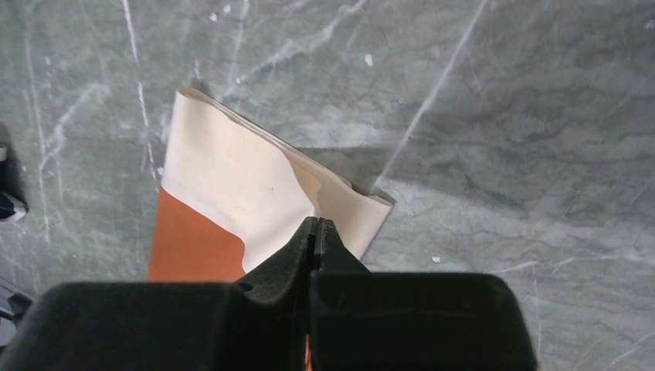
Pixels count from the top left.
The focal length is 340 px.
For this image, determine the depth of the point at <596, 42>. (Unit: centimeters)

Its depth is about 12.2 cm.

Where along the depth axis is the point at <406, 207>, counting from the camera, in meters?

The camera is 0.177 m from the point at <406, 207>.

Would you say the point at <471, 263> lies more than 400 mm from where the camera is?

No.

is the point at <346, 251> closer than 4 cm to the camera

No.

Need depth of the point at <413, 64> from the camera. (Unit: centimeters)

About 15.0 cm from the camera.

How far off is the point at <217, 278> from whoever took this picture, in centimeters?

26.0 cm.

